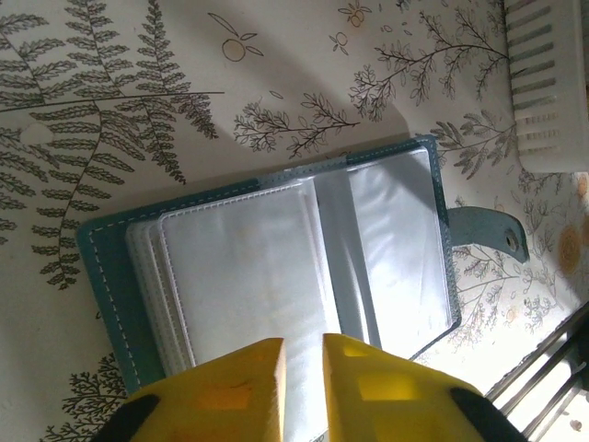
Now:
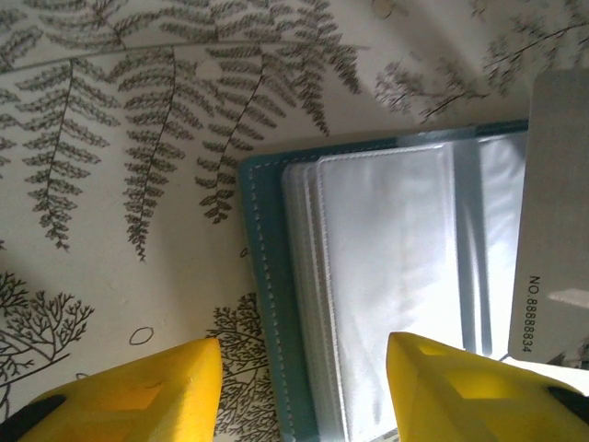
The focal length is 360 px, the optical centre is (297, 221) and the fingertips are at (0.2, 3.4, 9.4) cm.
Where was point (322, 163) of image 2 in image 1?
[165, 220]
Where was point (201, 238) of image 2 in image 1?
[45, 307]
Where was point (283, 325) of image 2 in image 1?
[147, 380]
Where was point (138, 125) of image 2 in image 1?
out of view
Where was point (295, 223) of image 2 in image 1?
[145, 281]
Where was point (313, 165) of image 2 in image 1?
[155, 223]
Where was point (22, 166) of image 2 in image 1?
out of view
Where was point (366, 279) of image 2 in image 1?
[231, 324]
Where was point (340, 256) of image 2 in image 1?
[197, 307]
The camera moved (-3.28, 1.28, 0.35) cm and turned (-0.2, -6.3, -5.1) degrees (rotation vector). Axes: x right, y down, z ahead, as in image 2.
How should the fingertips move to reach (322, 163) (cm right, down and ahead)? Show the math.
Same point in image 1: (165, 220)
Lens distortion: small
Without the rotation = (165, 220) rotated by (0.2, 6.3, 5.1) degrees = (209, 209)
Parallax in x = 209 - 322 = -113 px
Pixels from centre = 209 - 297 = -88 px
Depth = (focal length · move right - pixels from centre · move ahead) / parallax = (360 · (-3.28) - (-88) · 0.35) / (-113) = (-1180.8 - (-30.8)) / (-113) = -1150 / (-113) = 10.2 cm
Right of the camera = (x - centre x) · depth / focal length = (322 - 297) · 10.2 / 360 = 0.7 cm
Down from the camera = (y - centre y) · depth / focal length = (163 - 221) · 10.2 / 360 = -1.6 cm
Offset = (right, down, depth) - fingertips = (0.7, -1.6, 10.2) - (0.2, 3.4, 9.4) = (0.5, -5.0, 0.8) cm
Would closing now pinch that exact spot? no
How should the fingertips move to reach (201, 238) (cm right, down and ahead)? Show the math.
Same point in image 1: (45, 307)
Lens distortion: small
Without the rotation = (45, 307) rotated by (0.2, 6.3, 5.1) degrees = (94, 280)
Parallax in x = 94 - 201 = -107 px
Pixels from centre = 94 - 297 = -203 px
Depth = (focal length · move right - pixels from centre · move ahead) / parallax = (360 · (-3.28) - (-203) · 0.35) / (-107) = (-1180.8 - (-71.05)) / (-107) = -1109.75 / (-107) = 10.4 cm
Right of the camera = (x - centre x) · depth / focal length = (201 - 297) · 10.4 / 360 = -2.8 cm
Down from the camera = (y - centre y) · depth / focal length = (238 - 221) · 10.4 / 360 = 0.5 cm
Offset = (right, down, depth) - fingertips = (-2.8, 0.5, 10.4) - (0.2, 3.4, 9.4) = (-3.0, -2.9, 1.0) cm
Would closing now pinch that exact spot? no
